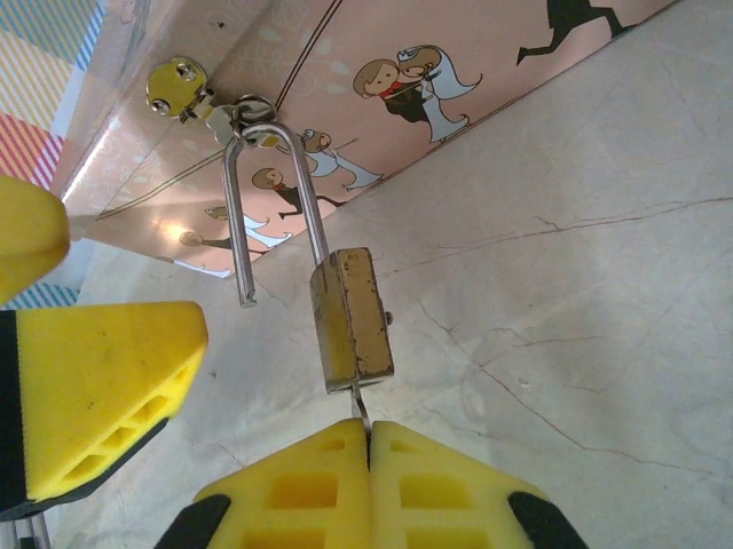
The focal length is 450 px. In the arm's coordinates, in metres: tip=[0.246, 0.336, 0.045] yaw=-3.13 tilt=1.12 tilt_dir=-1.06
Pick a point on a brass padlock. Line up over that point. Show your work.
Brass padlock: at (349, 320)
Going straight down, the gripper lands at: (461, 453)
Offset right in the image ≈ 0.010 m (measured in the arm's xy plane; from this camera angle, the point appears left of the landing spot)
Offset up in the image ≈ 0.021 m
Image right, in the arm's axes = (cos(yaw), sin(yaw)) = (cos(-3.13), sin(-3.13)) = (-1.000, -0.012)
Image up, in the arm's axes = (-sin(yaw), cos(yaw)) = (0.012, -1.000)
Move = offset right × image right + offset up × image up = 0.010 × (-1.000, -0.012) + 0.021 × (0.012, -1.000) = (-0.010, -0.021) m
New position = tip + move = (0.246, 0.336) + (-0.010, -0.021) = (0.236, 0.315) m
Length of the move = √((-0.010)² + (-0.021)²) = 0.023 m
Lined up before moving (within 0.02 m)? 0.023 ≥ 0.02, so no
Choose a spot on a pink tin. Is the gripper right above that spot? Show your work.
Pink tin: at (481, 69)
Going straight down, the gripper lands at: (461, 453)
Offset right in the image ≈ 0.032 m
Offset up in the image ≈ 0.095 m
Image right, in the arm's axes = (cos(yaw), sin(yaw)) = (cos(-3.13), sin(-3.13)) = (-1.000, -0.012)
Image up, in the arm's axes = (-sin(yaw), cos(yaw)) = (0.012, -1.000)
Move = offset right × image right + offset up × image up = 0.032 × (-1.000, -0.012) + 0.095 × (0.012, -1.000) = (-0.031, -0.095) m
New position = tip + move = (0.246, 0.336) + (-0.031, -0.095) = (0.215, 0.241) m
Length of the move = √((-0.031)² + (-0.095)²) = 0.100 m
Lined up (within 0.02 m)? 0.100 ≥ 0.02, so no
